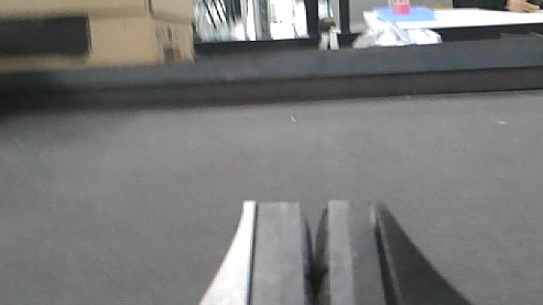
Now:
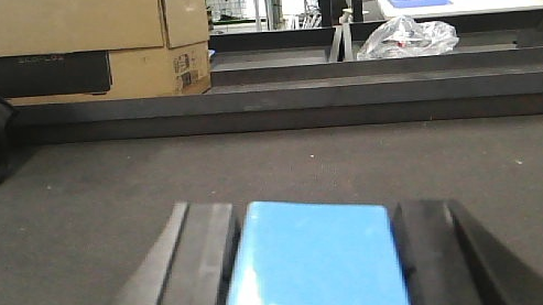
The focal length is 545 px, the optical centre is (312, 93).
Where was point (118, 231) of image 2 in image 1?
[87, 174]
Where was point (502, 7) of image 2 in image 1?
[488, 23]
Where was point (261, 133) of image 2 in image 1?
[242, 104]
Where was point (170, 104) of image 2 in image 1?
[150, 71]
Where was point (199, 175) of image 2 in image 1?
[176, 134]
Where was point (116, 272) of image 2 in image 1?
[81, 203]
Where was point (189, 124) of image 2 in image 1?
[169, 94]
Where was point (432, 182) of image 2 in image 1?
[414, 136]
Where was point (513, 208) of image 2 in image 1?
[496, 154]
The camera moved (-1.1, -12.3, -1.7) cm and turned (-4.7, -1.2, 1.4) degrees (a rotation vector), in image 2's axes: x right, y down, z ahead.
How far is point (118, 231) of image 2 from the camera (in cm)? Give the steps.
Same point in image 1: (87, 174)
Lens distortion: small
With the camera's turn undone = (87, 174) rotated by (4.7, 1.2, -1.4) degrees = (104, 133)
Disparity in y = 133 - 231 = -98 px
Pixels from centre = 133 - 93 = 40 px
Depth = (focal length * move down - pixels from centre * move ahead) / disparity = (545 * (-12.3) - 40 * (-1.7)) / (-98) = (-6703.5 - (-68)) / (-98) = -6635.5 / (-98) = 67.7 cm
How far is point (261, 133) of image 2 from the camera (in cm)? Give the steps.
Same point in image 1: (242, 104)
Lens distortion: small
With the camera's turn undone = (242, 104) rotated by (4.7, 1.2, -1.4) degrees = (253, 61)
Disparity in y = 61 - 133 = -72 px
Pixels from centre = 61 - 93 = -32 px
Depth = (focal length * move down - pixels from centre * move ahead) / disparity = (545 * (-12.3) - (-32) * (-1.7)) / (-72) = (-6703.5 - 54.4) / (-72) = -6757.9 / (-72) = 93.9 cm
